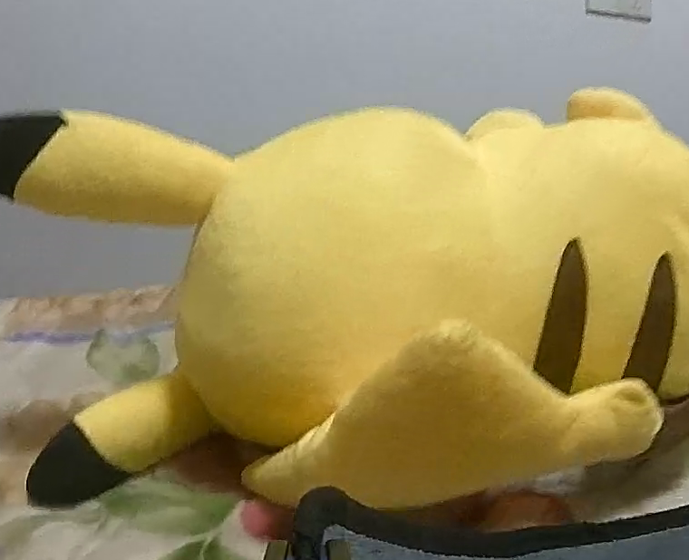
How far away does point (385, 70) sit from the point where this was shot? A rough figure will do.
~141 cm
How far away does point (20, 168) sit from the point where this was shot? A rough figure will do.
~35 cm
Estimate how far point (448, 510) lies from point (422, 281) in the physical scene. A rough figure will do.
~13 cm
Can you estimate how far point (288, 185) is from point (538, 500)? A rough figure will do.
~24 cm
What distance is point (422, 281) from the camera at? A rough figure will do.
~36 cm
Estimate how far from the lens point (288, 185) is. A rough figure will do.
~38 cm
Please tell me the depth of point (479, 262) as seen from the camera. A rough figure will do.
~37 cm
